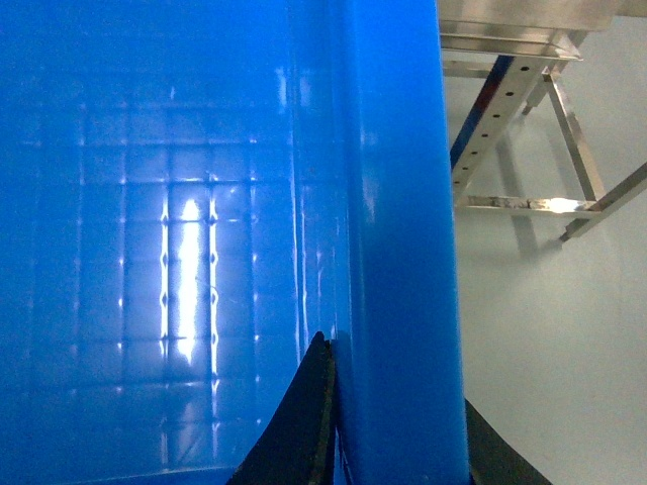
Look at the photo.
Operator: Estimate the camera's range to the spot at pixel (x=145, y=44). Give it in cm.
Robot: Estimated at 23.6 cm.
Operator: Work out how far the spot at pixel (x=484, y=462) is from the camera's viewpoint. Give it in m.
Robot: About 0.059 m from the camera.
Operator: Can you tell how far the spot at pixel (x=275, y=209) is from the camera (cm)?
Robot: About 23.4 cm from the camera.
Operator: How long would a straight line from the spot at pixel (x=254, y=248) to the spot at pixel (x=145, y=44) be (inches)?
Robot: Around 5.4 in, point to point.
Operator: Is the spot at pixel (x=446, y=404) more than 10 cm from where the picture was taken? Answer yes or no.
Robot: no
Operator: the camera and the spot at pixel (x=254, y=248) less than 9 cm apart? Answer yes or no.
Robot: no
